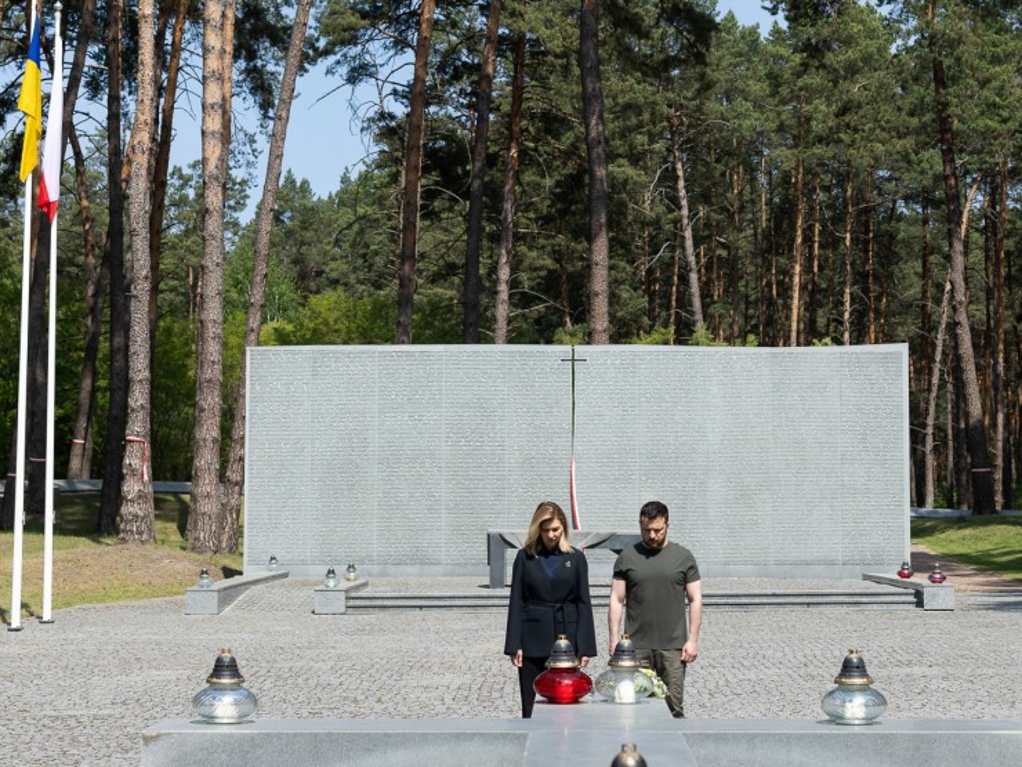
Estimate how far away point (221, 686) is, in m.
6.22
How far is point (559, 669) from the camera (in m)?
6.41
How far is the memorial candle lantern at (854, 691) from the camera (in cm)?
619.5
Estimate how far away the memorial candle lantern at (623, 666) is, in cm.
628.1
